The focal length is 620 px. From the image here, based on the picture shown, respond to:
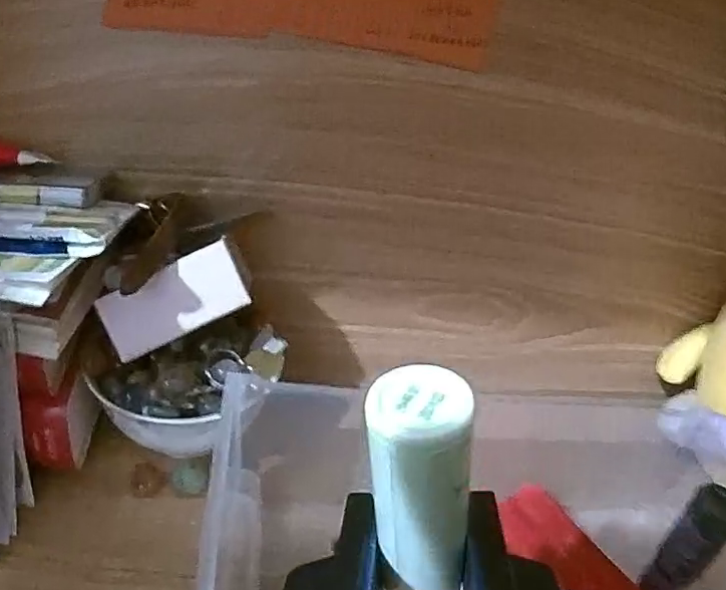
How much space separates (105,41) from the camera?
11.44 inches

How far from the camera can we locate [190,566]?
26.5cm

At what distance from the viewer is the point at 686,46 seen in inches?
12.45

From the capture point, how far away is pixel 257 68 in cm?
30.9

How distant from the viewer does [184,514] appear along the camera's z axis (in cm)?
29.3

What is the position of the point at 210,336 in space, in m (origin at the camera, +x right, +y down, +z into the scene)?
(-0.082, 0.021, 0.322)

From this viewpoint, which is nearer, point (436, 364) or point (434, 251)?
point (434, 251)

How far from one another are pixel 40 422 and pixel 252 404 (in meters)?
0.11

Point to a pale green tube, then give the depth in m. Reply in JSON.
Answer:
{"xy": [417, 480], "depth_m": 0.089}

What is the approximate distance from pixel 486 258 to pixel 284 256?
0.407ft

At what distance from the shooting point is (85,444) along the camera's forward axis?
0.30m

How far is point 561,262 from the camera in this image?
0.38 m

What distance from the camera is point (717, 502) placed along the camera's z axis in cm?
21.4

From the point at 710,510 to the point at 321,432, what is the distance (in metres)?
0.18

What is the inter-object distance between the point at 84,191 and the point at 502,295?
0.26m

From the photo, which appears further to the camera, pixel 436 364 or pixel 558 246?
pixel 436 364

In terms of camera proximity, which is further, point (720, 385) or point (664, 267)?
point (664, 267)

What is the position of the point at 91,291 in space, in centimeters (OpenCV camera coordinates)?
(-13.3, -0.4, 28.2)
